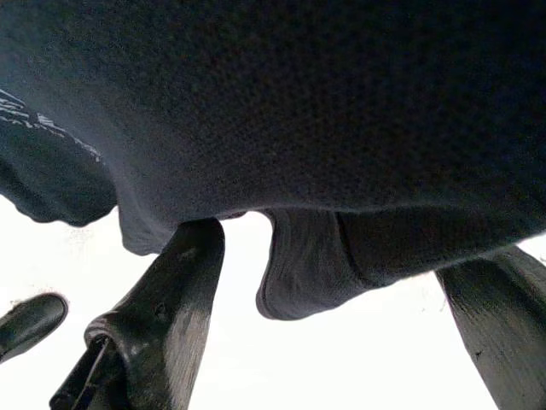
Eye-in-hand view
camera-to-spot at pixel (x=382, y=260) distance: 0.082 meters
camera-to-spot at pixel (x=158, y=178) distance: 0.085 meters
camera-to-spot at pixel (x=243, y=347) distance: 0.690 meters
camera-to-spot at pixel (x=340, y=26) distance: 0.052 meters
camera-to-spot at pixel (x=397, y=278) distance: 0.084 meters
camera-to-spot at pixel (x=287, y=57) distance: 0.058 meters
the spot at pixel (x=90, y=264) distance from viewpoint: 0.627 meters
